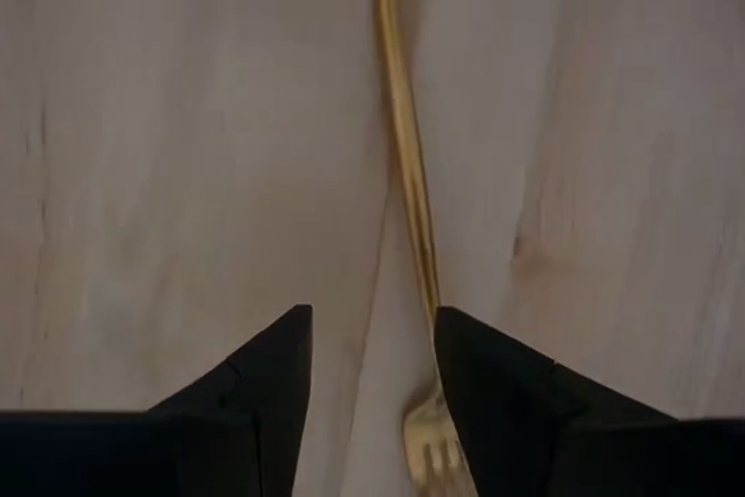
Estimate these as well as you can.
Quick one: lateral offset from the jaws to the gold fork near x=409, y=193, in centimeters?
1.3cm right

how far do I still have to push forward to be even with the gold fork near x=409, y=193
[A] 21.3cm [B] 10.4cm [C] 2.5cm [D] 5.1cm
D

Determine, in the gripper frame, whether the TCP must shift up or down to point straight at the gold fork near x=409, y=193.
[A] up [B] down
A

